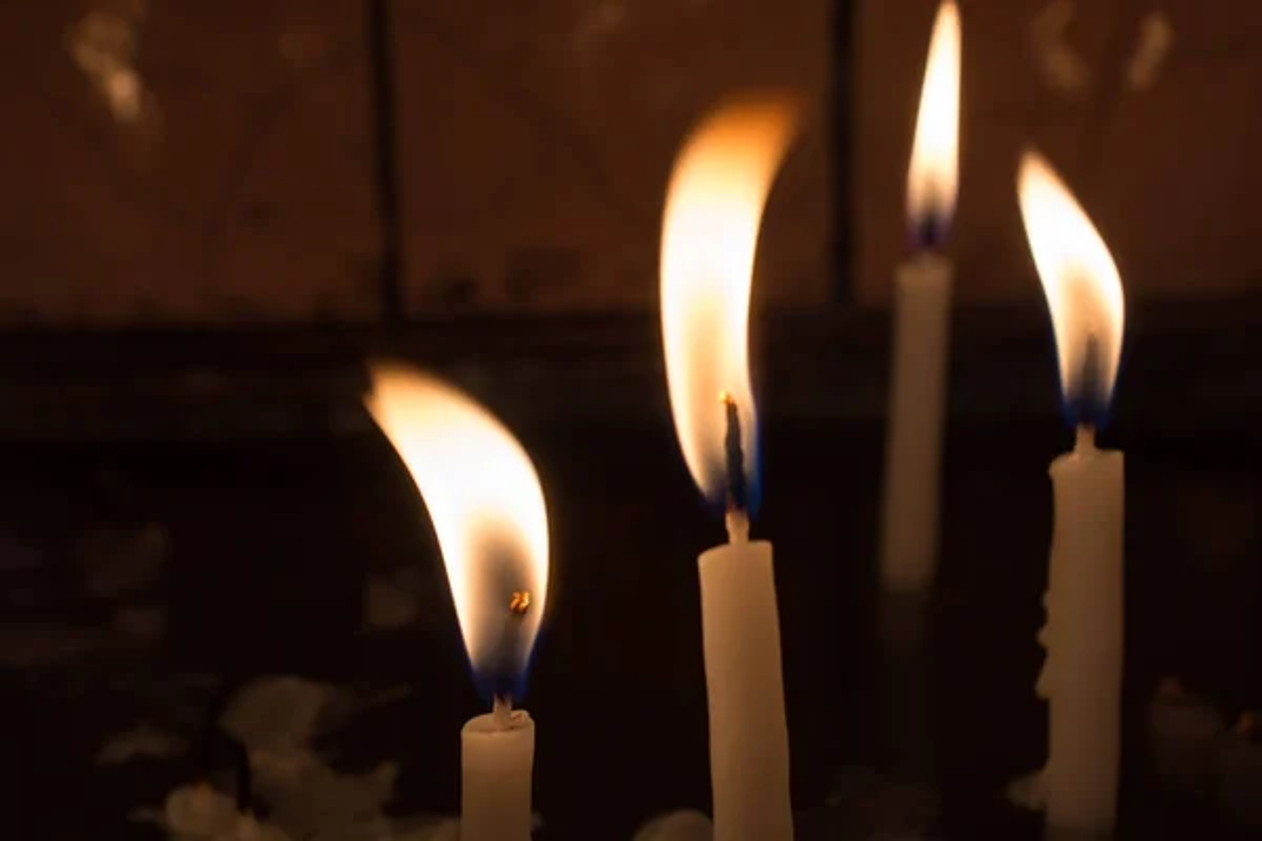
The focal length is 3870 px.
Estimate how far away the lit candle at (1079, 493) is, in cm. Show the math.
Edge pixels: (1061, 180), (1091, 840)
Physical size ≈ 10.4 cm
Size in pixels = √((1091 − 1061)² + (840 − 180)²) = 661 px
Distance from the camera = focal length × physical size / size in pixels = 3870 × 10.4 / 661 = 60.9 cm
